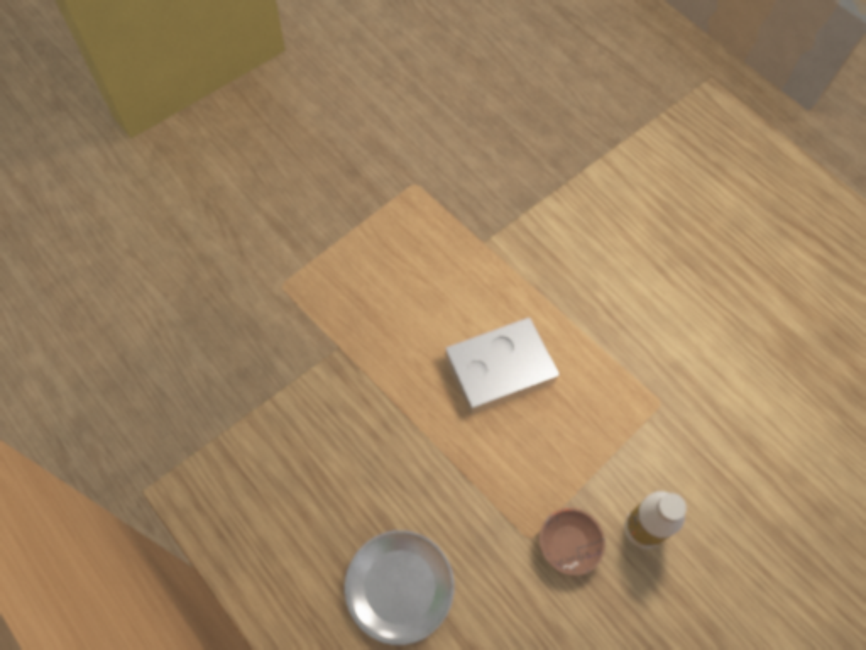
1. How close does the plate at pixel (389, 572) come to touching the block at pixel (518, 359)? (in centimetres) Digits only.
17.2
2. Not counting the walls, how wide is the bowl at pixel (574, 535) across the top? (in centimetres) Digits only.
7.5
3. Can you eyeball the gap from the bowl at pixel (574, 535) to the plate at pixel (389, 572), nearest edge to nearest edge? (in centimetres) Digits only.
11.2
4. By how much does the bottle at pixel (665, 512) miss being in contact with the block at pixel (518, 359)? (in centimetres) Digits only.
19.3
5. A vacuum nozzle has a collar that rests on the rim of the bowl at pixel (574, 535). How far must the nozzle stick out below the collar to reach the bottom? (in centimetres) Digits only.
1.9
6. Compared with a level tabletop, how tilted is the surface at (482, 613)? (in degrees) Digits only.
0
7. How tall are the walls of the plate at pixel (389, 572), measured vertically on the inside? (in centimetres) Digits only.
0.9
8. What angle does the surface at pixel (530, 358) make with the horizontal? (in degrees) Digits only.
0
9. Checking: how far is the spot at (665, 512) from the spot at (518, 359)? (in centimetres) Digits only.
27.8
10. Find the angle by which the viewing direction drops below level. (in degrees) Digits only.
64
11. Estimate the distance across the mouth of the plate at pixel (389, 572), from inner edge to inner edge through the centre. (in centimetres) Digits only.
12.7
